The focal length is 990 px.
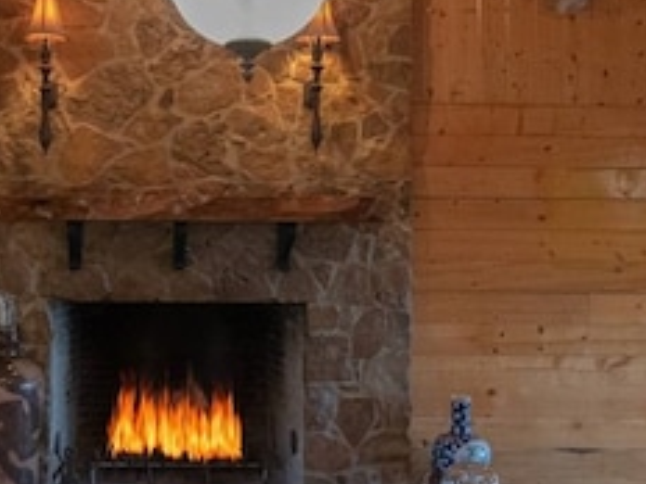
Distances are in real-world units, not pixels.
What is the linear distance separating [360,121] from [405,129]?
0.26 meters

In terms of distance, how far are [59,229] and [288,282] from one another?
129cm

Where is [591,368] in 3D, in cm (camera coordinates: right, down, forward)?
(149, 72, 599)

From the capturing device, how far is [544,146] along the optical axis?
5.92 meters

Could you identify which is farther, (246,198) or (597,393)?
(597,393)

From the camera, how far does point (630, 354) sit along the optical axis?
6.03 m

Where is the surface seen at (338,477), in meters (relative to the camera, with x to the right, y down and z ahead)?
(0.06, 1.28, 5.46)

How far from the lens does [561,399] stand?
594 centimetres

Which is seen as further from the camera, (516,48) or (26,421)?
(516,48)

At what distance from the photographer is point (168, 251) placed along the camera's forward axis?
537cm

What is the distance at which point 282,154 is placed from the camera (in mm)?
5419

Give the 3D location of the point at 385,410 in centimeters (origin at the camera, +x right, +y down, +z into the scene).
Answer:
(32, 92, 554)

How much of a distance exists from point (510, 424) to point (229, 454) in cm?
161

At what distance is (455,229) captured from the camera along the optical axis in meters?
5.81

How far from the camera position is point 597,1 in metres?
5.95

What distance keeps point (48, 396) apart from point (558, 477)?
292cm

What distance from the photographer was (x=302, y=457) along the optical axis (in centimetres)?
546

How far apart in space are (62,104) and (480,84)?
2.37m

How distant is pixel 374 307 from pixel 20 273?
195cm

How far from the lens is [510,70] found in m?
5.89
